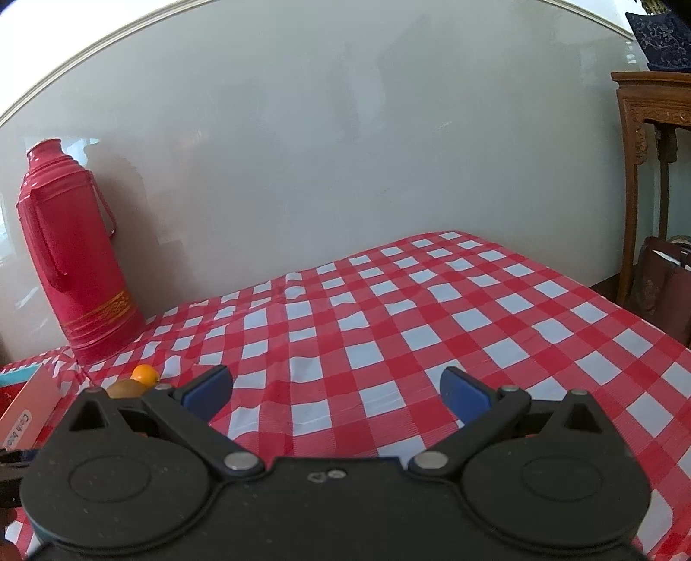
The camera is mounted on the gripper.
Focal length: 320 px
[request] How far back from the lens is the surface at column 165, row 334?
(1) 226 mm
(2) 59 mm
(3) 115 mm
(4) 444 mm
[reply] (4) 444 mm
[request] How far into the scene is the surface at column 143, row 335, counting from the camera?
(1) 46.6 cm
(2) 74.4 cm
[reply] (1) 46.6 cm
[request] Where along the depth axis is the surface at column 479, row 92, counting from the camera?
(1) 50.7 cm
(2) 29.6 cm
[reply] (1) 50.7 cm
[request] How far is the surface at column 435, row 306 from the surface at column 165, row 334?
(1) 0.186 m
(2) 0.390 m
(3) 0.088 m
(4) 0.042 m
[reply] (2) 0.390 m
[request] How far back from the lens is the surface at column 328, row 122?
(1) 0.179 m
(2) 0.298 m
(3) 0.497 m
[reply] (3) 0.497 m
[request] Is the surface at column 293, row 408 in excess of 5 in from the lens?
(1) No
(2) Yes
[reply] (2) Yes
